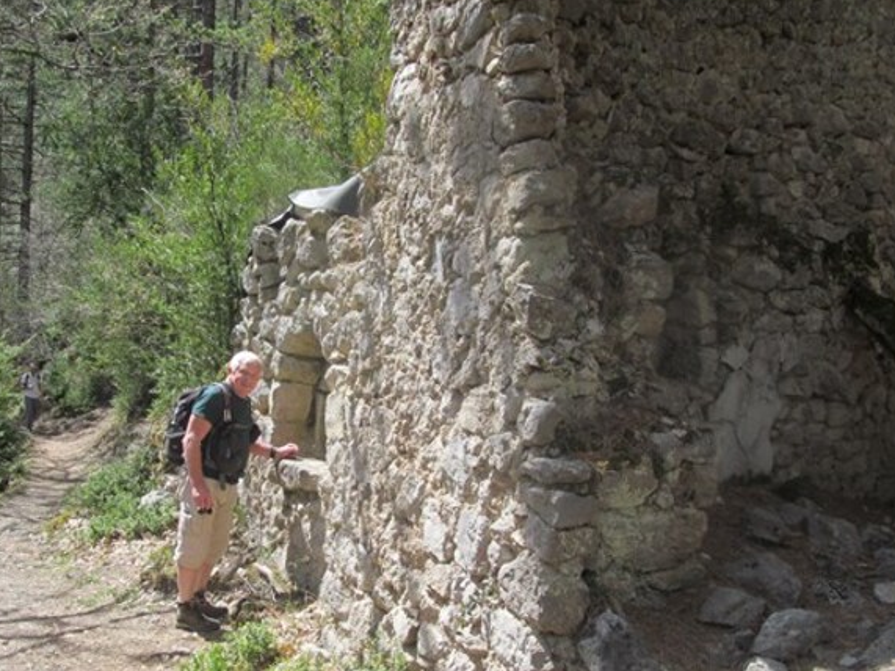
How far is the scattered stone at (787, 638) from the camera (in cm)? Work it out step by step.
Edge pixels: (753, 638), (823, 638)
True span ≈ 24.0 cm
Apparent span = 823 - 753 = 70 px
Focal length ≈ 980 px
Depth = focal length × true span / apparent span = 980 × 24.0 / 70 = 336.0 cm
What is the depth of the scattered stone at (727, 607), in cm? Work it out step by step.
Edge pixels: (702, 602), (764, 615)
True span ≈ 23.2 cm
Apparent span = √((764 - 702)² + (615 - 602)²) = 63 px
Depth = focal length × true span / apparent span = 980 × 23.2 / 63 = 360.9 cm
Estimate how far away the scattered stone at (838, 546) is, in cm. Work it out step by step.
Edge pixels: (834, 516), (834, 574)
True span ≈ 23.9 cm
Apparent span = 574 - 516 = 58 px
Depth = focal length × true span / apparent span = 980 × 23.9 / 58 = 403.8 cm
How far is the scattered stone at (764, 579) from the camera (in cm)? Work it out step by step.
Edge pixels: (729, 565), (799, 603)
True span ≈ 30.8 cm
Apparent span = √((799 - 729)² + (603 - 565)²) = 80 px
Depth = focal length × true span / apparent span = 980 × 30.8 / 80 = 377.3 cm
